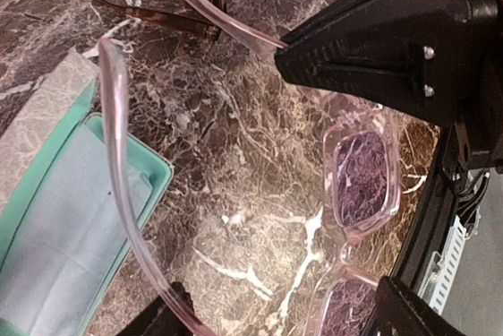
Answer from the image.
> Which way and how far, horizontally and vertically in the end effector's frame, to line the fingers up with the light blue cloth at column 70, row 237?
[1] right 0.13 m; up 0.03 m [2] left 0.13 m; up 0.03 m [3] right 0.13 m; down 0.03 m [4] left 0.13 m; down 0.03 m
[4]
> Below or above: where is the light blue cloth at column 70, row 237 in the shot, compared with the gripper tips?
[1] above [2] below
[1]
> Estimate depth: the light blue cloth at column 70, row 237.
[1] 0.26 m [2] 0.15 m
[2]
